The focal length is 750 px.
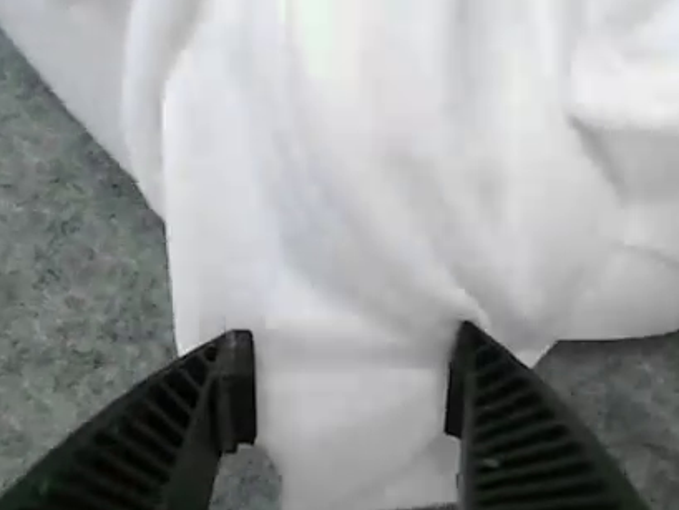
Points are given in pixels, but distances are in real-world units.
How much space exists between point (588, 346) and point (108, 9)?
0.106 meters

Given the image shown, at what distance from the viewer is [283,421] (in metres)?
0.135

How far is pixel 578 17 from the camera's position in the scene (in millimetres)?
129

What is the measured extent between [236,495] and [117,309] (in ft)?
0.140

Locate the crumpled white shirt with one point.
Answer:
(439, 88)

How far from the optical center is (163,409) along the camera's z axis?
0.357 feet

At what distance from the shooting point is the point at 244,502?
5.79 inches

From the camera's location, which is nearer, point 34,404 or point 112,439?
point 112,439

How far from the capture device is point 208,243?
132mm

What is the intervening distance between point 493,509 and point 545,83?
7.2 centimetres

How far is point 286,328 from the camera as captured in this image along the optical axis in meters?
0.131

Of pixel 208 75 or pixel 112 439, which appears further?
pixel 208 75

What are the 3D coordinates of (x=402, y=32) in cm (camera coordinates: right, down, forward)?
(1.0, -3.6, 12.1)

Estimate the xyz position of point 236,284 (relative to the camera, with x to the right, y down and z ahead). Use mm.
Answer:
(-18, 5, 132)

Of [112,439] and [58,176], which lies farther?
[58,176]

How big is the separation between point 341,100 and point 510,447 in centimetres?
5.8

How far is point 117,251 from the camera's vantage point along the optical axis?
0.140m

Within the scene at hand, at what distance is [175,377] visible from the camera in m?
0.114
